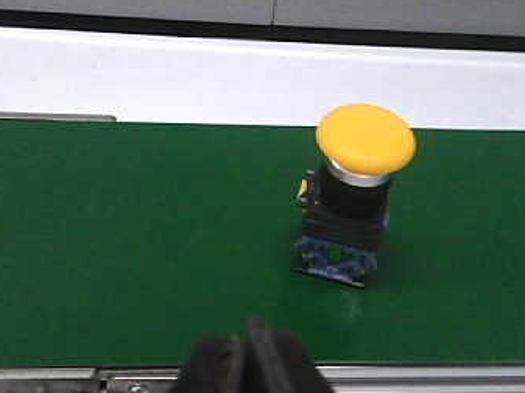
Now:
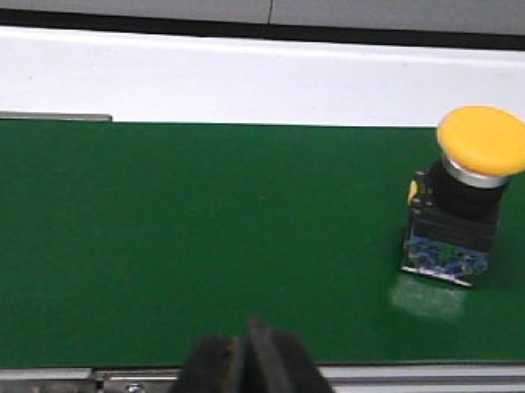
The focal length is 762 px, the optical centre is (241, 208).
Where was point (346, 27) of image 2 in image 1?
[349, 28]
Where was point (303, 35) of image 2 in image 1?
[306, 36]
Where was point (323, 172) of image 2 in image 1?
hidden
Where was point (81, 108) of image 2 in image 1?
[85, 109]
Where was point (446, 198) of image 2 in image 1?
moved
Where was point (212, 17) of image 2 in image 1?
[216, 19]
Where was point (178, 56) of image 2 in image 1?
[181, 58]
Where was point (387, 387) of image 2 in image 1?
[388, 388]
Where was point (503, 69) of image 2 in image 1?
[507, 70]
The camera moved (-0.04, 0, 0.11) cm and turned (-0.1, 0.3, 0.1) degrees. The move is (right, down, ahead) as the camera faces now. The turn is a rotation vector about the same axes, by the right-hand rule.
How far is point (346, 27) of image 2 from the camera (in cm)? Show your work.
In image 1: (349, 28)
Lens distortion: small
Without the rotation = (349, 28) rotated by (0.1, -0.3, -0.1) degrees = (345, 27)
Parallax in x = 345 - 346 = -1 px, too small to triangulate
Estimated depth ≈ 58.8 cm
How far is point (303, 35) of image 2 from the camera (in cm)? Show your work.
In image 1: (306, 36)
Lens distortion: small
Without the rotation = (306, 36) rotated by (0.1, -0.3, -0.1) degrees = (302, 35)
Parallax in x = 302 - 303 = -1 px, too small to triangulate
Estimated depth ≈ 59.1 cm
